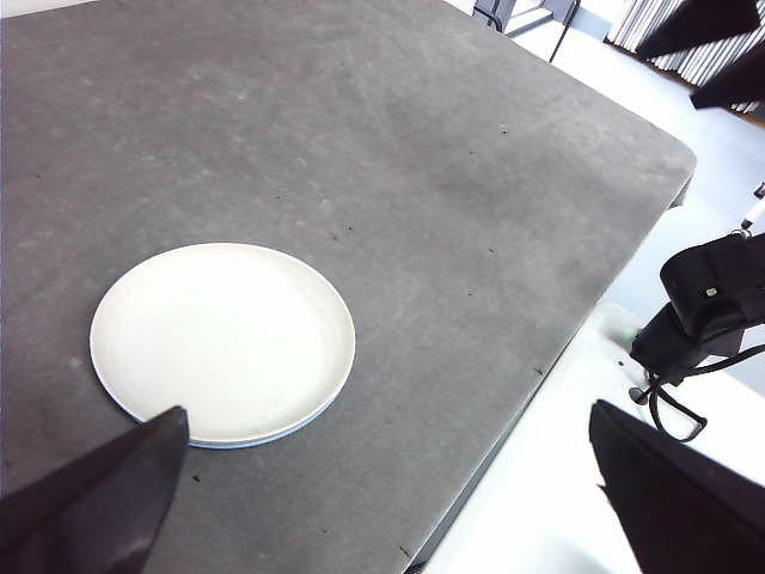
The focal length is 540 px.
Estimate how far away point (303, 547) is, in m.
0.38
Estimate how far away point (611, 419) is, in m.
0.11
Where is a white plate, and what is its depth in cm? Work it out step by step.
Position in the image: (230, 331)
Opposite edges: (91, 345), (354, 345)
Size in pixels = 354 − 91 = 263 px
Physical size ≈ 20.9 cm
Depth = focal length × physical size / size in pixels = 540 × 20.9 / 263 = 42.9 cm
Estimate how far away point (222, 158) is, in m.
0.62
